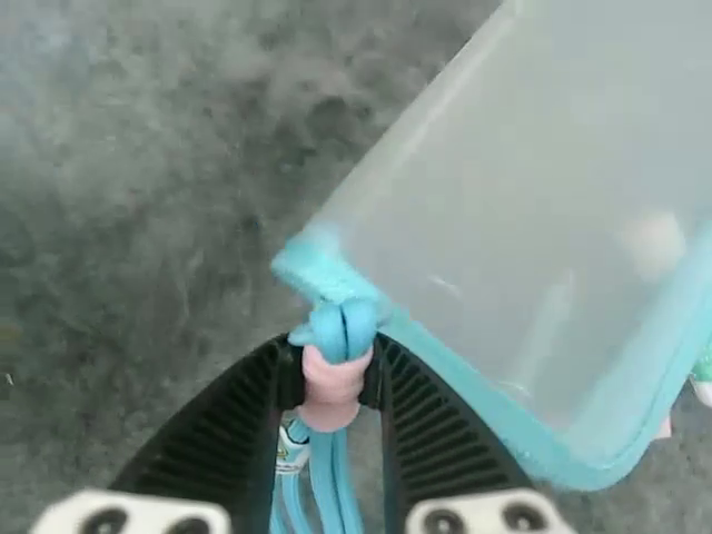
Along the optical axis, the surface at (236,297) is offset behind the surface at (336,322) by 73 mm.
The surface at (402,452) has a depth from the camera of 92 mm.
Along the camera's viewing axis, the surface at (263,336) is 196 mm out.
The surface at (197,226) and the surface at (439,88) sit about 108 mm from each other.
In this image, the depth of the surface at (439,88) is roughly 197 mm.
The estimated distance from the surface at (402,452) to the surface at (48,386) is 160 mm.
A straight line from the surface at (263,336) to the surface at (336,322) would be 83 mm long.
